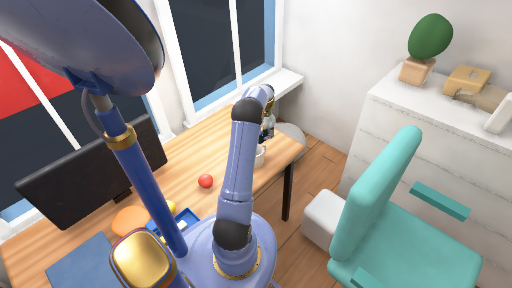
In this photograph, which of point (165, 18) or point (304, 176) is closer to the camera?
point (165, 18)

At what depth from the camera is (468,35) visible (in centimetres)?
136.2

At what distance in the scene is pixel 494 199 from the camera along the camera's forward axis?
1.277 metres

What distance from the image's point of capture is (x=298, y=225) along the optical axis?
1939 millimetres

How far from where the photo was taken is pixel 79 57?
391mm

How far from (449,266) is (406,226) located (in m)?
0.223

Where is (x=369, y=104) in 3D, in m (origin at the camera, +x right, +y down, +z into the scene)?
(0.617, -0.215, 1.473)

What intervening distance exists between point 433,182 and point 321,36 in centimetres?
119.7

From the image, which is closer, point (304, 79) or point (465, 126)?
point (465, 126)

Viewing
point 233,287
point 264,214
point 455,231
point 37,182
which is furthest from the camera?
point 264,214

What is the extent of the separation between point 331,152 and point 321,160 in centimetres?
14.0

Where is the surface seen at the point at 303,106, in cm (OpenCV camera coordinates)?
(43.1, -34.0, 246.0)

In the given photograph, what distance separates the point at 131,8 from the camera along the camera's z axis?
0.333 meters

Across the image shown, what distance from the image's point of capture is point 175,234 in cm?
80.6

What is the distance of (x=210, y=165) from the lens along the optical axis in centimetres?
136.3

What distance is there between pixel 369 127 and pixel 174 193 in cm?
111.7

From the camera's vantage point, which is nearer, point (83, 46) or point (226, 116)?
point (83, 46)

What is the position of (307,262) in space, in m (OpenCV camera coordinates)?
(0.333, 0.766, 1.754)

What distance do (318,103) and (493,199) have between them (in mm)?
1335

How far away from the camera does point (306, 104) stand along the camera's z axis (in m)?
2.420

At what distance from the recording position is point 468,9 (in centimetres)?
130.9

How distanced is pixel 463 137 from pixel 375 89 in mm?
459

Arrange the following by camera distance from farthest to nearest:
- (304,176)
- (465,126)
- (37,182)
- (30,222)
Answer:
(304,176) → (30,222) → (465,126) → (37,182)
